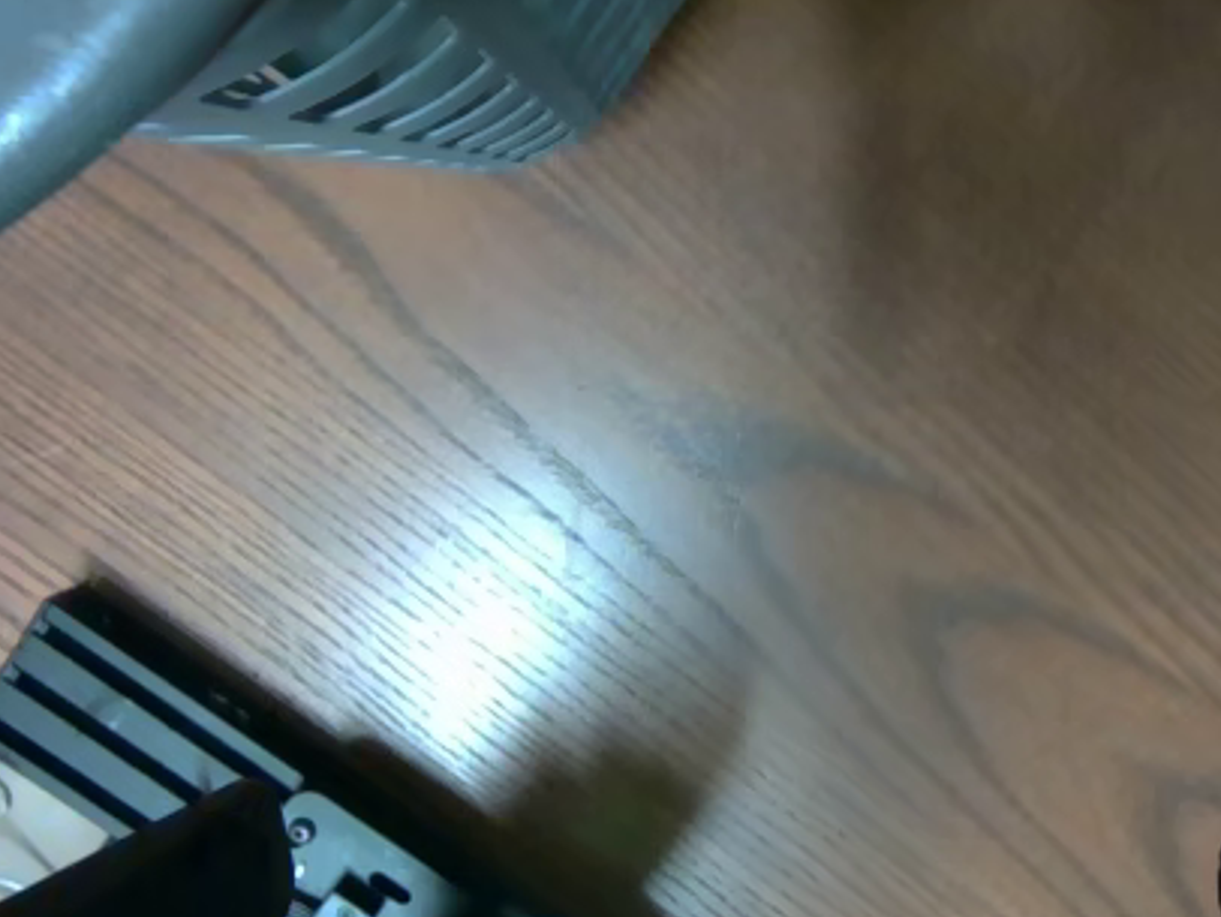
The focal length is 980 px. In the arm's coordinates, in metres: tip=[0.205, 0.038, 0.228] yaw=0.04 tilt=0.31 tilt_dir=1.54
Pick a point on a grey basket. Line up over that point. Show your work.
Grey basket: pixel (428, 58)
Spot straight below the gripper: (736, 492)
Gap right in the picture ≈ -0.046 m
Gap up in the picture ≈ 0.090 m
Picture right, in the arm's axes = (cos(yaw), sin(yaw)) = (cos(0.04), sin(0.04)) = (0.999, 0.040)
Picture up, in the arm's axes = (-sin(yaw), cos(yaw)) = (-0.040, 0.999)
Move = gap right · picture right + gap up · picture up = -0.046 · (0.999, 0.040) + 0.090 · (-0.040, 0.999) = (-0.050, 0.088) m
Target = tip + move = (0.205, 0.038) + (-0.050, 0.088) = (0.155, 0.126) m
Distance to move = √((-0.050)² + 0.088²) = 0.101 m
Already lined up (within 0.02 m)? 0.101 ≥ 0.02, so no
